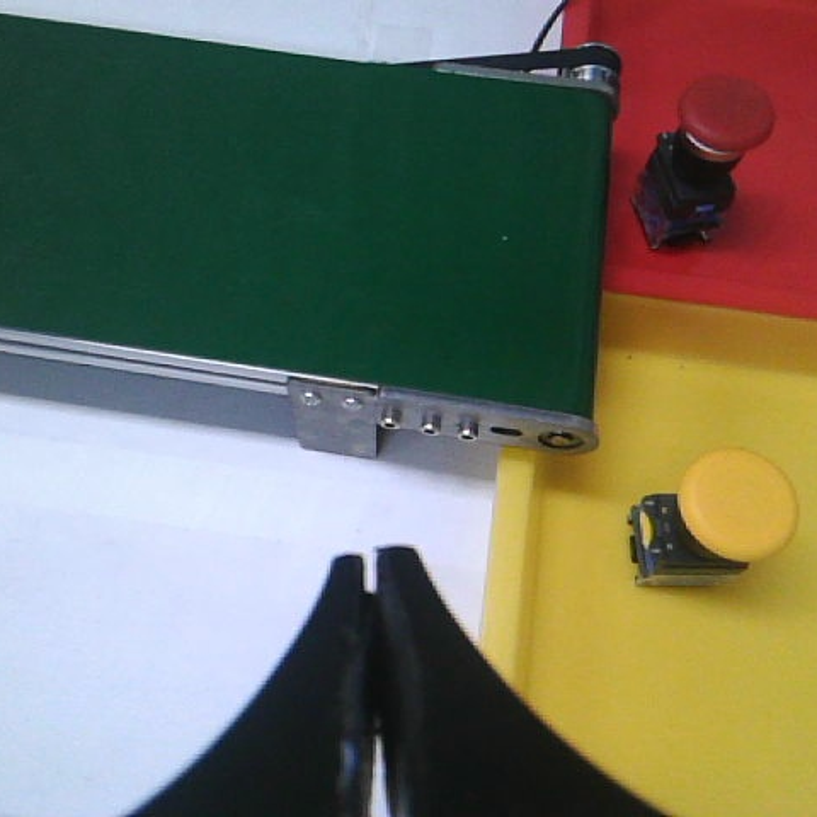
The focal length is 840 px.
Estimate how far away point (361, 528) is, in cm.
35.3
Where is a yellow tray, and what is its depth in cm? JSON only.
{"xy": [756, 697], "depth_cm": 32.4}
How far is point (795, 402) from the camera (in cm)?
37.2
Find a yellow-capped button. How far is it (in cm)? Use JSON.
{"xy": [737, 501], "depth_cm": 27.5}
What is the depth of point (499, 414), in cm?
29.9
